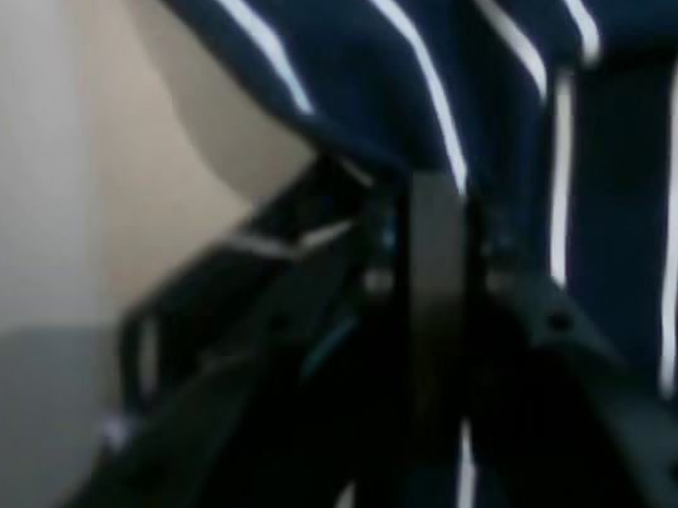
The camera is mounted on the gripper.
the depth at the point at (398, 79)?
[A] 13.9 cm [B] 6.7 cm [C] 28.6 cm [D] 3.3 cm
A
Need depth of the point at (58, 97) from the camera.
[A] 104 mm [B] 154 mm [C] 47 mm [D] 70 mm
B
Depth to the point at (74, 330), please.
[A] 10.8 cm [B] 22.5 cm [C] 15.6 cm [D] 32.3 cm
C
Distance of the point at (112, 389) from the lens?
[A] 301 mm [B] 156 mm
B
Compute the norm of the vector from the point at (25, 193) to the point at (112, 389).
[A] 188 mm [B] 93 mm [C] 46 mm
C
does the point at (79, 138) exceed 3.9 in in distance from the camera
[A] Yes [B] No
A
